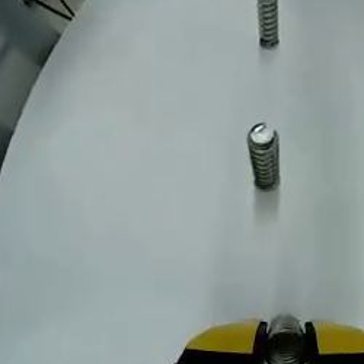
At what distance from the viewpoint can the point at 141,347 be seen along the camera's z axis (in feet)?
0.569

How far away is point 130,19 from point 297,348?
336mm

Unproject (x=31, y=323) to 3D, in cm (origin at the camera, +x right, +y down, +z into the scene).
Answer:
(-12.7, 10.4, 20.3)

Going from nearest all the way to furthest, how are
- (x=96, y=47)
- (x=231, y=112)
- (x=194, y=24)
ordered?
(x=231, y=112)
(x=194, y=24)
(x=96, y=47)

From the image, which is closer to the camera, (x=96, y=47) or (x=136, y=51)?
(x=136, y=51)

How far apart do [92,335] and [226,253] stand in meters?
0.109

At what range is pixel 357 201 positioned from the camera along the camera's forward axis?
0.550 ft

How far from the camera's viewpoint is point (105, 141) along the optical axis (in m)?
0.242

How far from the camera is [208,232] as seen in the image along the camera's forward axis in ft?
0.620

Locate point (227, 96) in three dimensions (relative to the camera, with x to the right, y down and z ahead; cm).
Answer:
(3.3, -6.4, 22.5)

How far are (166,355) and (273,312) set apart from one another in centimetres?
7.1

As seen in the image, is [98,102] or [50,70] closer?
[98,102]

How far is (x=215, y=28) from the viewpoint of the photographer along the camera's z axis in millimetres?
263

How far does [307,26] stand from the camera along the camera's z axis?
0.777ft

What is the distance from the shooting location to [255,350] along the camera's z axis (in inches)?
3.25

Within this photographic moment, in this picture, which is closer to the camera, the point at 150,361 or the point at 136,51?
the point at 150,361

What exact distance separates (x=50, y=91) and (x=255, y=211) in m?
0.245

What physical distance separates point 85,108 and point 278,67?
0.171 metres

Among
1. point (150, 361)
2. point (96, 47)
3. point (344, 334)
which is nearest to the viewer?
point (344, 334)

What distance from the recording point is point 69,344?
0.617 feet

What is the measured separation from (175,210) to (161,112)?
0.265 ft

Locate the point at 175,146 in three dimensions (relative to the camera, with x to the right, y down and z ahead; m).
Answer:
(-0.005, -0.025, 0.220)

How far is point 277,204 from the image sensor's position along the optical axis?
7.19 inches
